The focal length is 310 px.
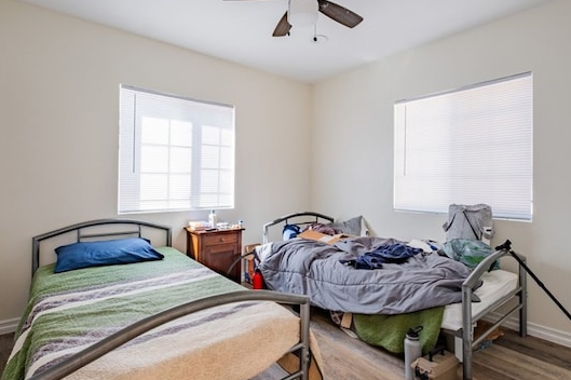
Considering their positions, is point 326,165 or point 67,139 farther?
point 326,165

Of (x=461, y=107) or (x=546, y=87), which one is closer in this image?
(x=546, y=87)

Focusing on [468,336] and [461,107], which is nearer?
[468,336]

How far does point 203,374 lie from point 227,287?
0.83 meters

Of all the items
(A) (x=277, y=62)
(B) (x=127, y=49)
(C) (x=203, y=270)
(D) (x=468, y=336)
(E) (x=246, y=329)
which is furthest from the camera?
(A) (x=277, y=62)

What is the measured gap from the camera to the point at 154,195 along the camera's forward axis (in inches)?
133

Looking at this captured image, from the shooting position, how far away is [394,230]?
3695 mm

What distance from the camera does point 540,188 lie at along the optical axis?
8.70 ft

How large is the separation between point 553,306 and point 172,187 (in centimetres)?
370

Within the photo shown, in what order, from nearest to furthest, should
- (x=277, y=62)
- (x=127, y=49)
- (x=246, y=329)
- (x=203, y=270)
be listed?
(x=246, y=329), (x=203, y=270), (x=127, y=49), (x=277, y=62)

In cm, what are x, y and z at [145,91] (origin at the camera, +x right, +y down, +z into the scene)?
(-150, -105, 328)

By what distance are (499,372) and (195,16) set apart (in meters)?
3.66

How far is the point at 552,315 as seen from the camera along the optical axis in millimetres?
2584

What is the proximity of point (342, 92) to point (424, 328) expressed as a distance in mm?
3173

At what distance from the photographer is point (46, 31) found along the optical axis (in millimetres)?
2716

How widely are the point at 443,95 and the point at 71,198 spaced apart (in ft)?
12.6

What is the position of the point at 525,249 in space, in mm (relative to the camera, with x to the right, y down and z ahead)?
(2069, 515, 2726)

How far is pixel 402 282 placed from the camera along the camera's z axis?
2.19 metres

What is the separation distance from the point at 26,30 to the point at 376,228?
13.2 ft

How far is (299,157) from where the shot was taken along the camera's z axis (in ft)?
15.3

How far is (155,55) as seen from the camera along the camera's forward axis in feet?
10.9

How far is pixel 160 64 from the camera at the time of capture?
132 inches

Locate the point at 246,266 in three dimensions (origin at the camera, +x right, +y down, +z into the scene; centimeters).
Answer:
(-49, 94, 391)
